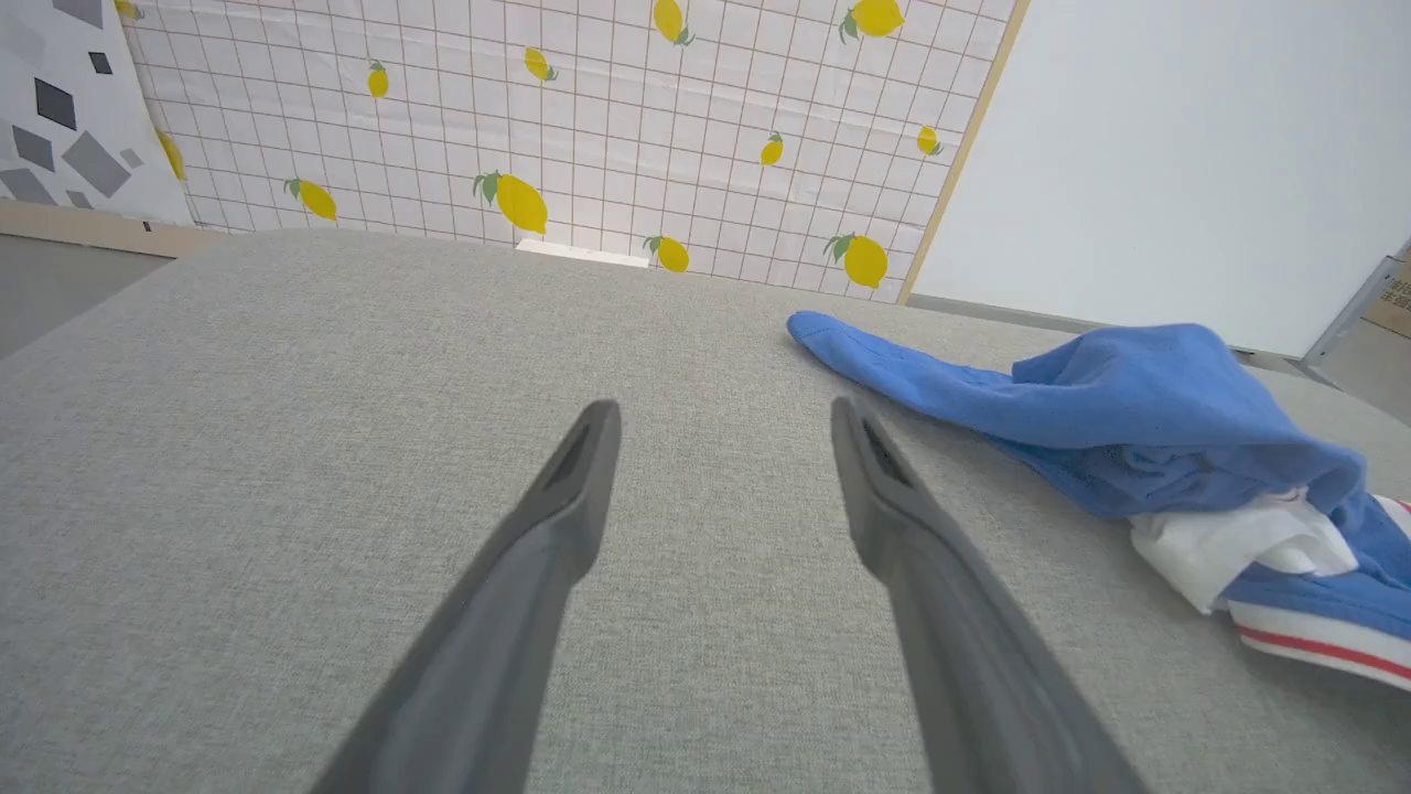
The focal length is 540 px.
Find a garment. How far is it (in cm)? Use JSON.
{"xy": [1101, 409], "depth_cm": 22.8}
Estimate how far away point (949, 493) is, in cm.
25.0
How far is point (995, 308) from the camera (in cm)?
104.1
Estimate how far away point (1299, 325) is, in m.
1.051
